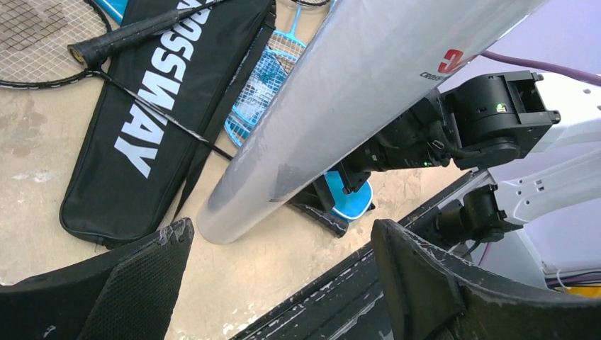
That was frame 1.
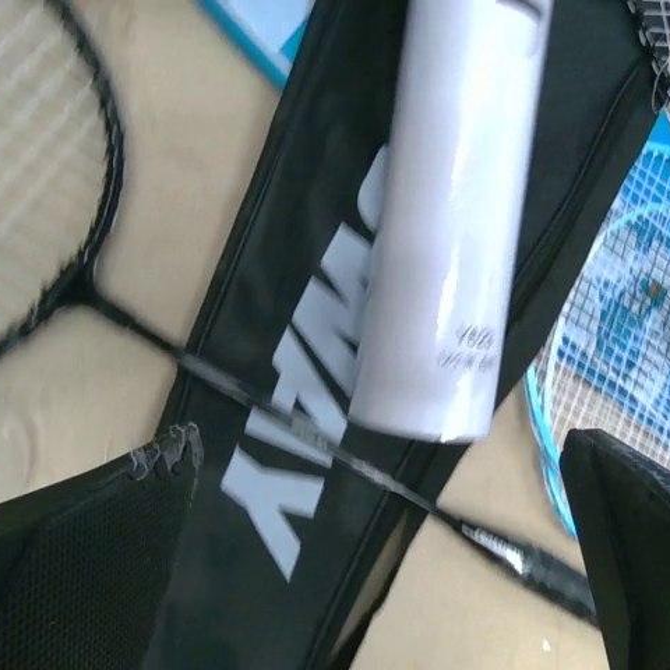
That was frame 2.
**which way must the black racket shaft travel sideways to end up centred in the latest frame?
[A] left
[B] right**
[A] left

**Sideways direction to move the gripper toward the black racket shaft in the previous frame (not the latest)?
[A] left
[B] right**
[A] left

